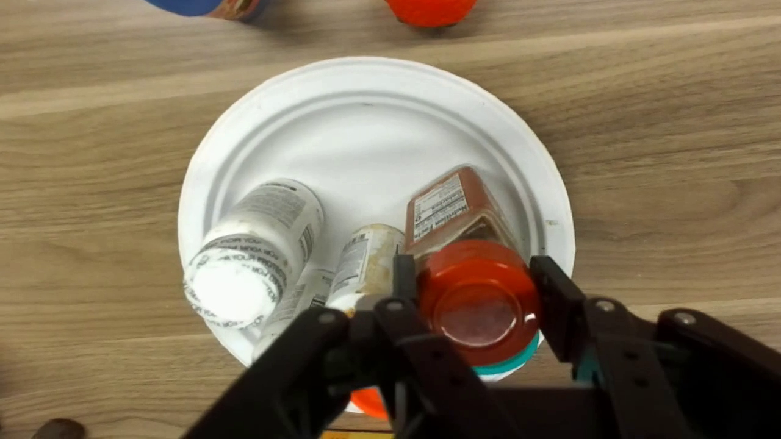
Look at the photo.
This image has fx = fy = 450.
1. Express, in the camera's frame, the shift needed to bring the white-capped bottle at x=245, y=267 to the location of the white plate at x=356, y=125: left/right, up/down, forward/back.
0.040 m to the right, 0.068 m up, 0.053 m forward
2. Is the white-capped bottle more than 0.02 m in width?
yes
